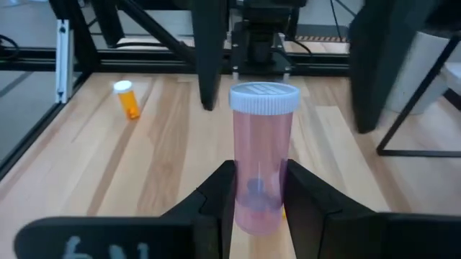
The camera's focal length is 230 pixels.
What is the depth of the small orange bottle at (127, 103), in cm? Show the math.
True span: about 6.5 cm
Edges: (120, 80), (132, 118)
Span in pixels = sqrt((132 - 120)^2 + (118 - 80)^2) = 40 px
Distance = focal length * true span / span in pixels = 230 * 6.5 / 40 = 37.4 cm
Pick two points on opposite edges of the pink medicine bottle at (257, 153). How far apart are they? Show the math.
True span: about 6.5 cm
Edges: (250, 233), (265, 82)
Span in pixels = sqrt((265 - 250)^2 + (233 - 82)^2) = 152 px
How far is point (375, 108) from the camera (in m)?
0.084
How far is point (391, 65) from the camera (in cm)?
8.4
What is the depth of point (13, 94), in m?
0.440
